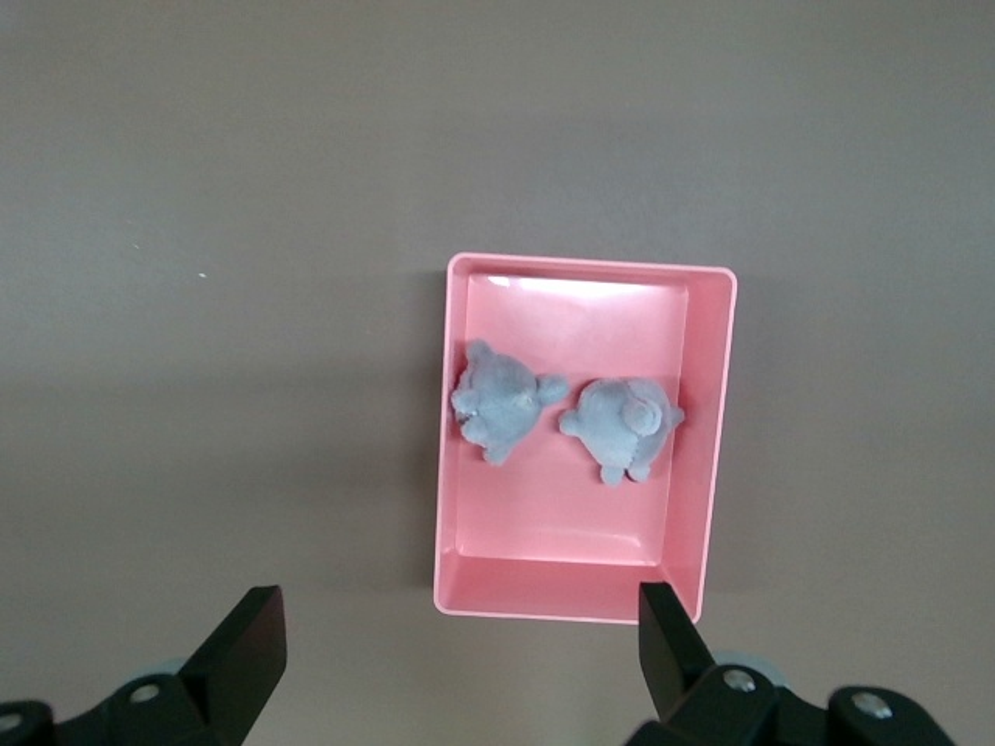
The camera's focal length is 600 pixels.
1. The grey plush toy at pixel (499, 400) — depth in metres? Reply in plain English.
Depth: 0.535 meters.
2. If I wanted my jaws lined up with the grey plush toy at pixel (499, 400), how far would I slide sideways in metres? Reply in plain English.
It's 0.013 meters right.
